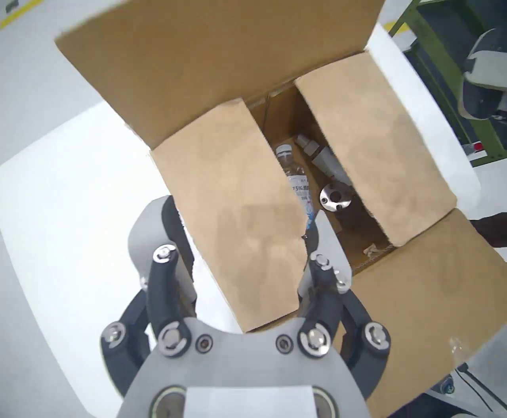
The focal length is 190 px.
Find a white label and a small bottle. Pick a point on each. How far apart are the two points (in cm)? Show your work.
White label: pixel (298, 182), depth ≈ 31.5 cm
Small bottle: pixel (323, 157), depth ≈ 34.3 cm
Gap across the image ≈ 7.4 cm
Depth gap = 34.3 − 31.5 = 2.8 cm
Straight-line distance = √(gap across the image² + depth gap²) = √(7.4² + 2.8²) = 7.9 cm
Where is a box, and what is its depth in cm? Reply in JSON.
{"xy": [214, 83], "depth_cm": 18.4}
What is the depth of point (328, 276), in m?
0.080
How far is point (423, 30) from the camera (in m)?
0.606
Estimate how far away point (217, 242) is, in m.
0.194
